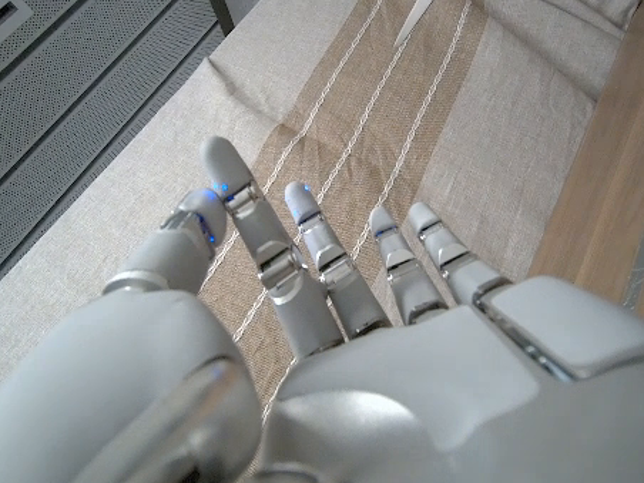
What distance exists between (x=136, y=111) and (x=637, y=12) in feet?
5.519

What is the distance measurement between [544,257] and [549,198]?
145mm

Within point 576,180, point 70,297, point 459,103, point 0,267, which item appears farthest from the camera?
point 0,267

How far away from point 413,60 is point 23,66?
4.023ft

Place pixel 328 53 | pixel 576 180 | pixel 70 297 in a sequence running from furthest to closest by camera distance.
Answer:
1. pixel 328 53
2. pixel 70 297
3. pixel 576 180

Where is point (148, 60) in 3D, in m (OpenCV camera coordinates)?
(-0.735, -0.709, 1.398)

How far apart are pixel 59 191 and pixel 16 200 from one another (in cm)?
13.3

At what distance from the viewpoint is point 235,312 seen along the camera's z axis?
560mm

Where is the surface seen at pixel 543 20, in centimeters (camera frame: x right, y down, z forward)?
(51.4, -46.9, 72.0)

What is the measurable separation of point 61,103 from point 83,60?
0.162 metres

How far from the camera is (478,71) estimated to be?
69.4 centimetres

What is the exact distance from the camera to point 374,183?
62.3 cm

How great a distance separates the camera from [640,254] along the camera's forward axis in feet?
0.911

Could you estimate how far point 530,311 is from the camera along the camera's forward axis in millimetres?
68

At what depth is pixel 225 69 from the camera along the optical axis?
2.523 ft

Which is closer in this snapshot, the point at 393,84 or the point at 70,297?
the point at 70,297

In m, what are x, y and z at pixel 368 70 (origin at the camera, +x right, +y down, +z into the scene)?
(0.107, -0.357, 0.724)

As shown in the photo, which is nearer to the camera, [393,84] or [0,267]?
[393,84]

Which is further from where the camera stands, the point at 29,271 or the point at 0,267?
the point at 0,267

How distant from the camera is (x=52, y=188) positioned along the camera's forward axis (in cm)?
128.5

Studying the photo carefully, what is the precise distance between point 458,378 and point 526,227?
61.4cm

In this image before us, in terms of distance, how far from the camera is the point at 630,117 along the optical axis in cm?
44.1

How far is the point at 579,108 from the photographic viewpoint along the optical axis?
2.092ft
